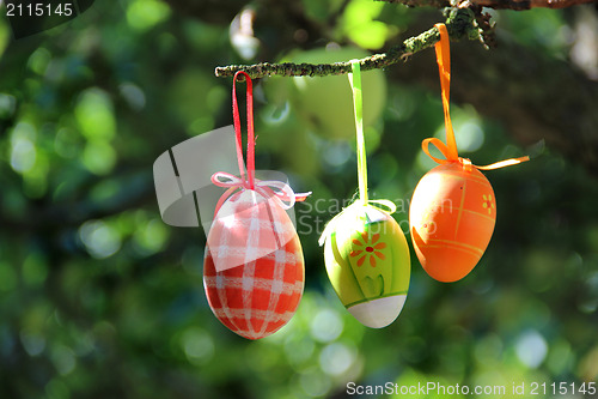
Prompt: Does the gap between the lens and the green ribbon located at <361, 163> exceed 91 cm? Answer yes or no.
Response: no

Prompt: What's the depth of the orange egg located at <451, 219> in this frame (cm)? A rough figure will do.
Response: 50 cm

Prompt: Compute the depth of the green egg located at <368, 264> in camera coordinates. Answer in cm. A rough figure will do.
Response: 49 cm

